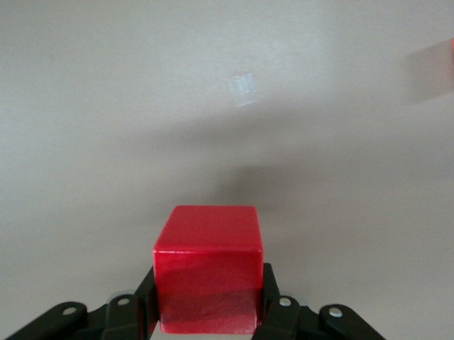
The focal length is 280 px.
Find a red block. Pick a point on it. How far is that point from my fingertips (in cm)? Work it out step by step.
Where the fingertips would meet: at (211, 276), depth ≈ 16.4 cm
Red block: at (207, 251), depth ≈ 12.6 cm
Ahead = object depth − fingertip depth = 12.6 − 16.4 = -3.8 cm
Right of the fingertips ≈ 0.0 cm
Down from the fingertips ≈ -2.7 cm
Straight-line distance = √(ahead² + right² + down²) = √((-3.8)² + 0.0² + (-2.7)²) = 4.7 cm
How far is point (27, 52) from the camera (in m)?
0.281
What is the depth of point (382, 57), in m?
0.273
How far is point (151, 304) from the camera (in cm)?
12.8
